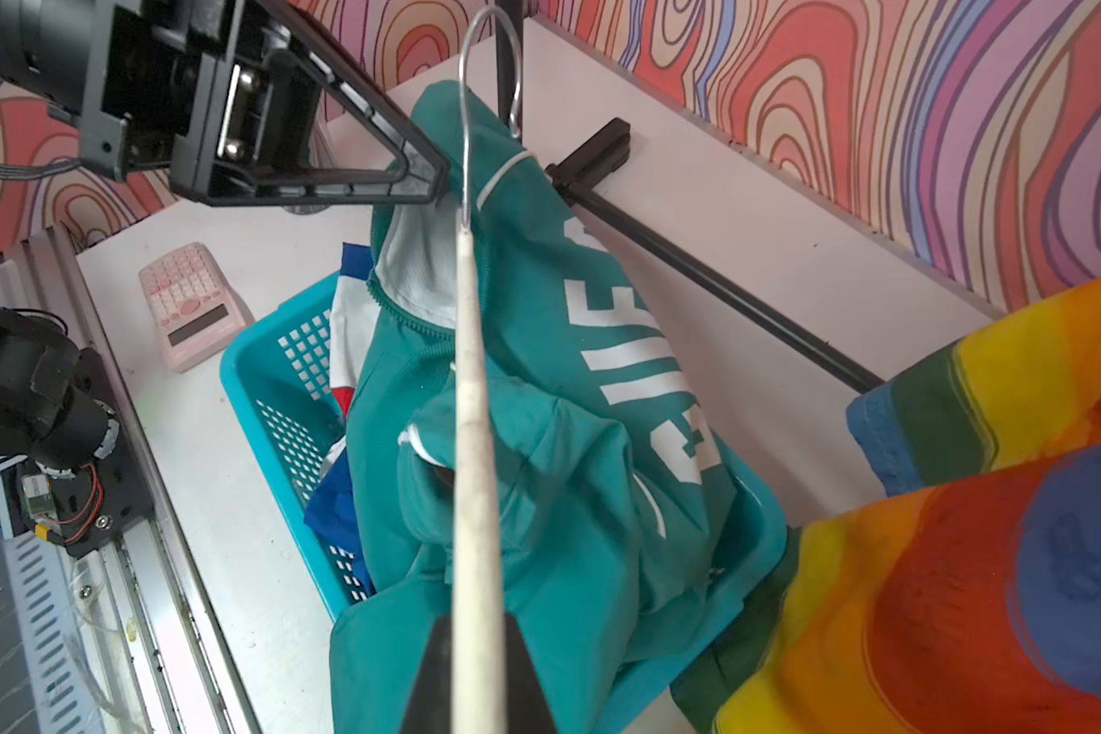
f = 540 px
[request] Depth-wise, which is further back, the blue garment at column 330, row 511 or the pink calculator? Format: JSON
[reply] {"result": "pink calculator"}
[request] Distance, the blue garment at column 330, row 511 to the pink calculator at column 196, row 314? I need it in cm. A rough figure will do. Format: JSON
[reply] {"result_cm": 31}
